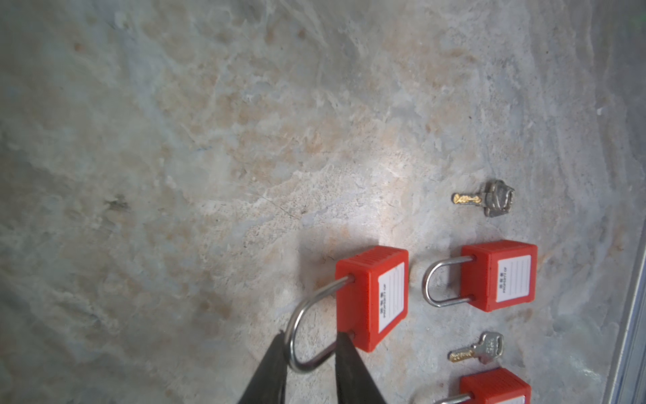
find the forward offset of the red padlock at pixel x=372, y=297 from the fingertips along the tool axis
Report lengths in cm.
It's 1.6 centimeters.

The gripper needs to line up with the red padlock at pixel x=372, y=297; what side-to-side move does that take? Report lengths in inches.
Best guess: 1.1 inches to the right.

